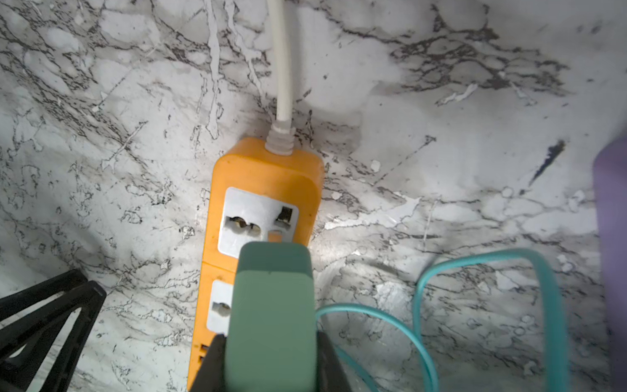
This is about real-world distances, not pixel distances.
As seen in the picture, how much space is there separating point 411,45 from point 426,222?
7.8 centimetres

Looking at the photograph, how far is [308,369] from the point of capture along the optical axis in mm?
78

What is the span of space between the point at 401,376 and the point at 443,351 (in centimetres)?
3.1

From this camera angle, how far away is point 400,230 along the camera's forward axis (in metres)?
0.16

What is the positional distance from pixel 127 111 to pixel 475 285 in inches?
8.20

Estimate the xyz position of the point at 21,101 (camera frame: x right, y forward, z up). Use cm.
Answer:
(-17.8, 14.5, 5.4)

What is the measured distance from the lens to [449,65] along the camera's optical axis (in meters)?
0.13

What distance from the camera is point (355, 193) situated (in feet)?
0.50

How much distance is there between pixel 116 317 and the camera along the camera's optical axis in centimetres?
19.8

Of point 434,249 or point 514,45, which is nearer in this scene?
point 514,45

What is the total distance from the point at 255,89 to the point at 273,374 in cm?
11.4

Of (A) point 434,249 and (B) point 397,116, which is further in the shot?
(A) point 434,249

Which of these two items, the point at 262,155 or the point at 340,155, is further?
the point at 340,155

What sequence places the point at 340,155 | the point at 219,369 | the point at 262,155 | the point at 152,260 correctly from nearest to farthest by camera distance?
the point at 219,369 < the point at 262,155 < the point at 340,155 < the point at 152,260

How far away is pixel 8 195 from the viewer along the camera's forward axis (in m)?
0.17

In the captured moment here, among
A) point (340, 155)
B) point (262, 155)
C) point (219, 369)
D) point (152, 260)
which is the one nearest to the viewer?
point (219, 369)

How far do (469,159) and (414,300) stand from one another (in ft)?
0.25

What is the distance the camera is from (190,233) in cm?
16.7

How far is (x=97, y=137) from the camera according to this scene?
150 mm

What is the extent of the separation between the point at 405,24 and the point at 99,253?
0.22m

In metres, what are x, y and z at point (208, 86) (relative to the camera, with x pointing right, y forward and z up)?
(-0.054, 0.137, 0.052)

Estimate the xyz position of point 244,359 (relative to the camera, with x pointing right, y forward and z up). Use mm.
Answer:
(-20, 76, -42)

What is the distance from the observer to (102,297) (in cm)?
18.6
